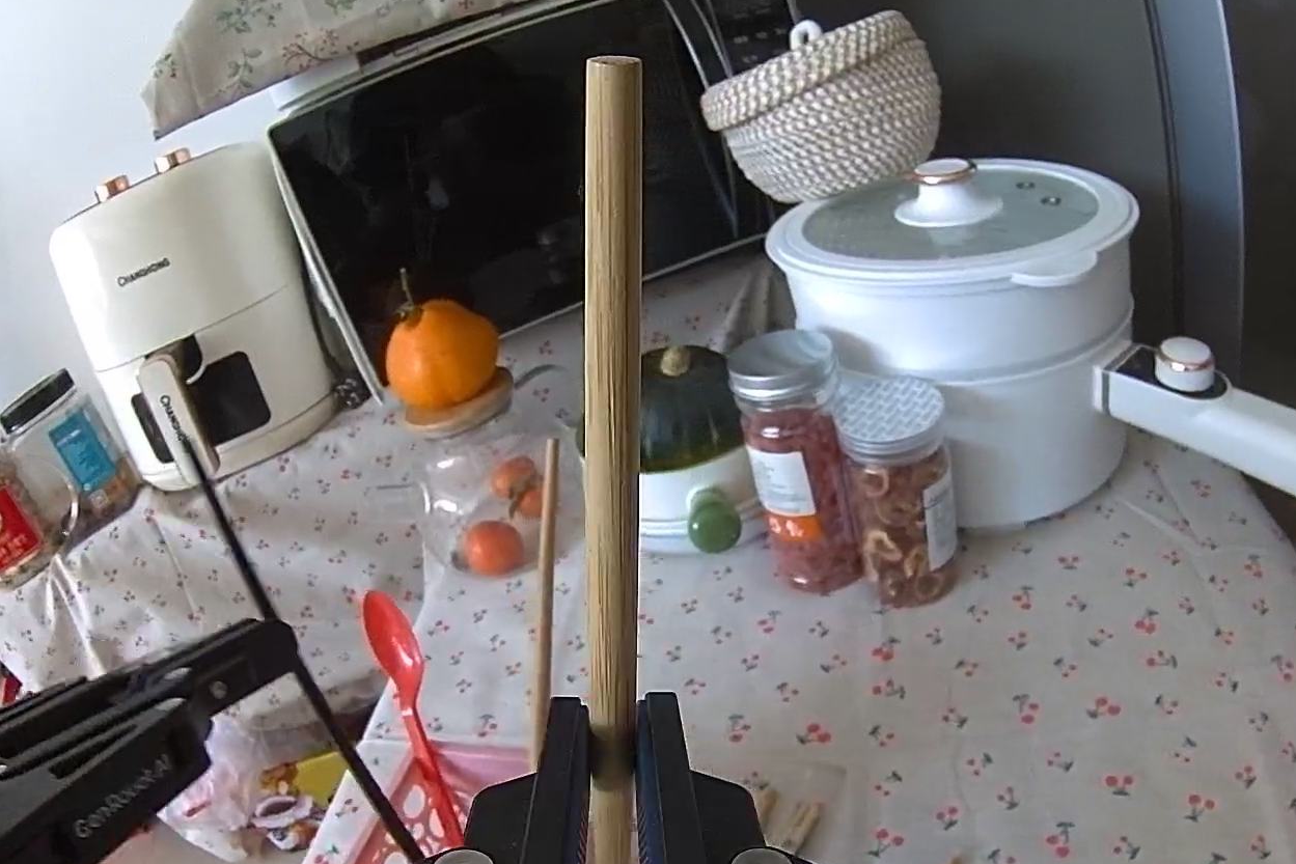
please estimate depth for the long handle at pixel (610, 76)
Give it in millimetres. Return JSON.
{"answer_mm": 86}
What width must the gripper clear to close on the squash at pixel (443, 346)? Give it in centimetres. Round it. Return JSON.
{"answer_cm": 8}
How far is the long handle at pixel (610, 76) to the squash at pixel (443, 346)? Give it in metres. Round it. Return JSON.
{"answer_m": 0.43}
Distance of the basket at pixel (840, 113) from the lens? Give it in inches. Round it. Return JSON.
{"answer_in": 17}
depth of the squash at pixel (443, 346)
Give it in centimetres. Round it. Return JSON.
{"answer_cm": 49}
